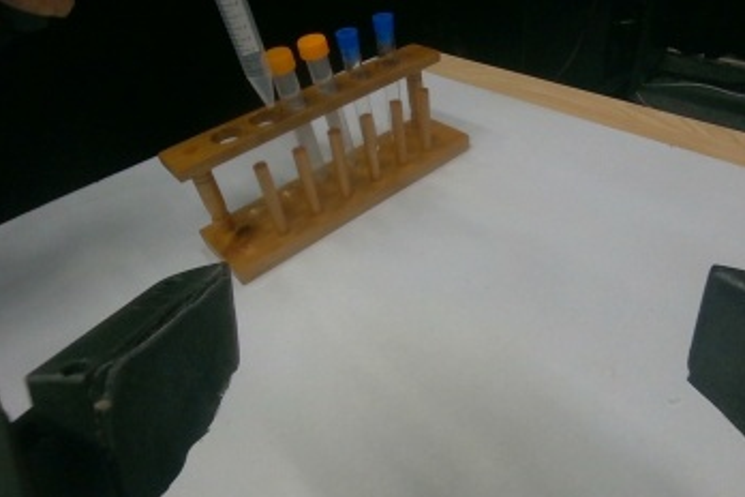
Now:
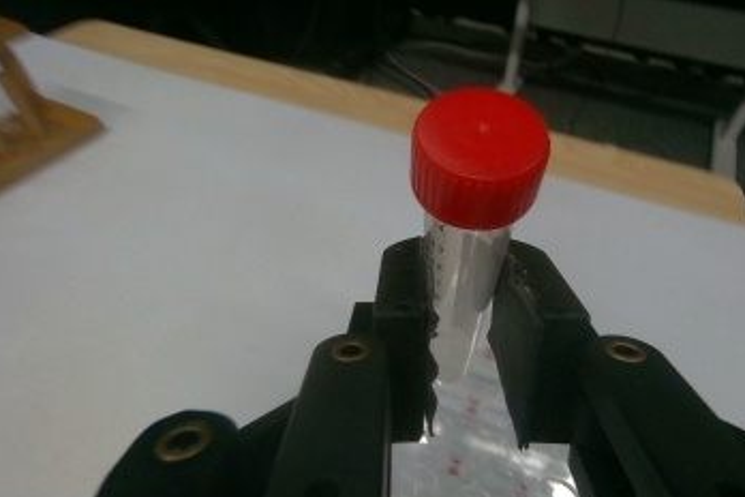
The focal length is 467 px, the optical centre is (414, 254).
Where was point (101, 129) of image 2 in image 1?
[468, 146]
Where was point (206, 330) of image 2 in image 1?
[617, 365]
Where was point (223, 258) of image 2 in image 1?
[616, 289]
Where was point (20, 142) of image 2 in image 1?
[411, 152]
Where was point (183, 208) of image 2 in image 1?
[560, 231]
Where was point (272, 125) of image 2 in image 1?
[632, 157]
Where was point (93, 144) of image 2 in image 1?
[461, 160]
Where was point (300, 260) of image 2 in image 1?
hidden
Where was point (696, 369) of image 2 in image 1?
out of view
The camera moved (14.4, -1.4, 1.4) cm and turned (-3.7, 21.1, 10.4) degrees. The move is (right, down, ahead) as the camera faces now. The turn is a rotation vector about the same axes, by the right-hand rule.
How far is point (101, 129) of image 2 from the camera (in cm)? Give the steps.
In image 1: (468, 146)
Lens distortion: small
Corrected for the turn = (468, 146) rotated by (3.7, -21.1, -10.4) degrees = (269, 117)
Shift in x = 269 - 101 = 168 px
Pixels from centre = 269 - 414 = -145 px
Depth = (focal length · move right - pixels from centre · move ahead) / shift = (467 · 14.4 - (-145) · 1.4) / 168 = (6724.8 - (-203)) / 168 = 6927.8 / 168 = 41.2 cm
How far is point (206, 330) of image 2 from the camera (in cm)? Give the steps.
In image 1: (617, 365)
Lens distortion: small
Corrected for the turn = (617, 365) rotated by (3.7, -21.1, -10.4) degrees = (445, 305)
Shift in x = 445 - 206 = 239 px
Pixels from centre = 445 - 414 = 31 px
Depth = (focal length · move right - pixels from centre · move ahead) / shift = (467 · 14.4 - 31 · 1.4) / 239 = (6724.8 - 43.4) / 239 = 6681.4 / 239 = 28.0 cm
